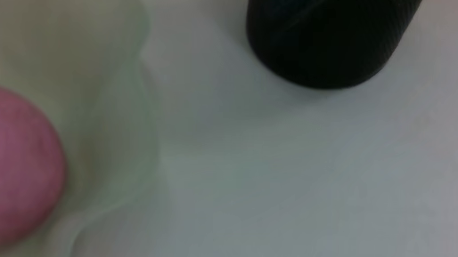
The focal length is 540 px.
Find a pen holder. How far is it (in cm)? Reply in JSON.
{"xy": [329, 20], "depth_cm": 22.8}
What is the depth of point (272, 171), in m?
0.26
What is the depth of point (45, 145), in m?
0.22
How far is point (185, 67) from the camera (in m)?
0.28
